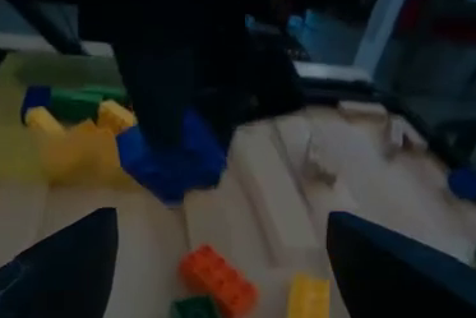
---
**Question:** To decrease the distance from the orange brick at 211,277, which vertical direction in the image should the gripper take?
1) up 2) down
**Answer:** 2

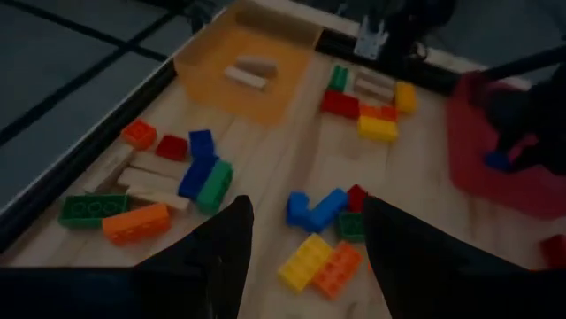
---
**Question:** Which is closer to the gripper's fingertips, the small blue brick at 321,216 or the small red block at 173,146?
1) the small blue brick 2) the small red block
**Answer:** 1

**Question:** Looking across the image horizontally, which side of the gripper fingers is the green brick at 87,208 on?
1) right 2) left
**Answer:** 2

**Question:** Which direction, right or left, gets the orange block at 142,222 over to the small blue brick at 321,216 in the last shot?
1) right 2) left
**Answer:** 1

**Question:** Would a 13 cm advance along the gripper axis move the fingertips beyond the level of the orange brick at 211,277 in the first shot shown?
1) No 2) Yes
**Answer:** 1

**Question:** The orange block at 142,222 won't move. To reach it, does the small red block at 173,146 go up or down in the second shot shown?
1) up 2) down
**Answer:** 2

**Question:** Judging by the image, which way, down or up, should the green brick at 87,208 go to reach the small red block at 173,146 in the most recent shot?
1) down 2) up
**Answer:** 2

